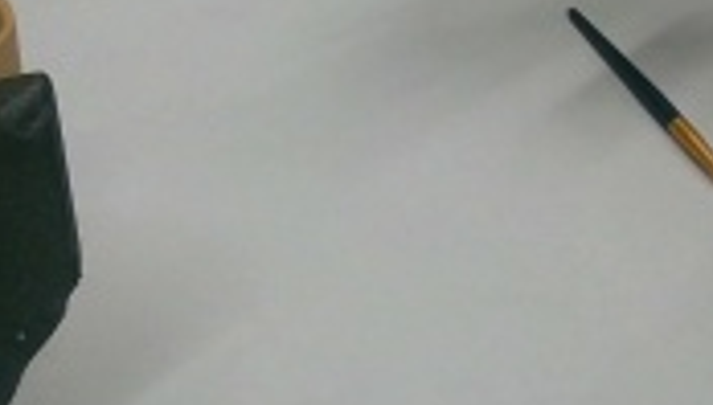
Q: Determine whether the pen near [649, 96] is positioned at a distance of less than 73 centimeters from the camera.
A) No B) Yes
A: B
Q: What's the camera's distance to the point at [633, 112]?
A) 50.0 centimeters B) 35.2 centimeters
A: B
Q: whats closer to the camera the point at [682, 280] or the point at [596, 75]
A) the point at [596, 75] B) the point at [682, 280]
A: B
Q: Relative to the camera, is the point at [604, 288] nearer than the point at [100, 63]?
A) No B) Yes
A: B
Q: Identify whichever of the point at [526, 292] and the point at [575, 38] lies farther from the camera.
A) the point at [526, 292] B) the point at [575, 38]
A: B
